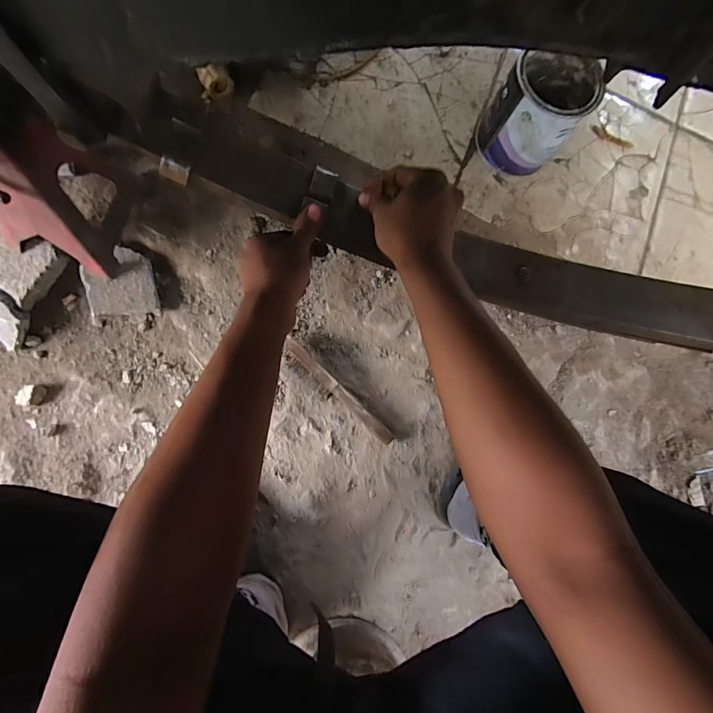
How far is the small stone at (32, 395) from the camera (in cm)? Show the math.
Endpoints: (14, 396), (45, 396)
Physical size ≈ 4.8 cm
Size in the image = 45 − 14 = 31 px
Focal length ≈ 390 px
Depth = focal length × physical size ÷ size in the image = 390 × 4.8 ÷ 31 = 60.4 cm
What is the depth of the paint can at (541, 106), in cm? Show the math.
Endpoints: (574, 56), (503, 174)
Physical size ≈ 24.6 cm
Size in the image = √((574 − 503)² + (174 − 56)²) = 138 px
Depth = focal length × physical size ÷ size in the image = 390 × 24.6 ÷ 138 = 69.5 cm
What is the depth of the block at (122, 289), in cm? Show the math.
Endpoints: (117, 245), (137, 323)
Physical size ≈ 13.0 cm
Size in the image = √((137 − 117)² + (323 − 245)²) = 81 px
Depth = focal length × physical size ÷ size in the image = 390 × 13.0 ÷ 81 = 62.6 cm
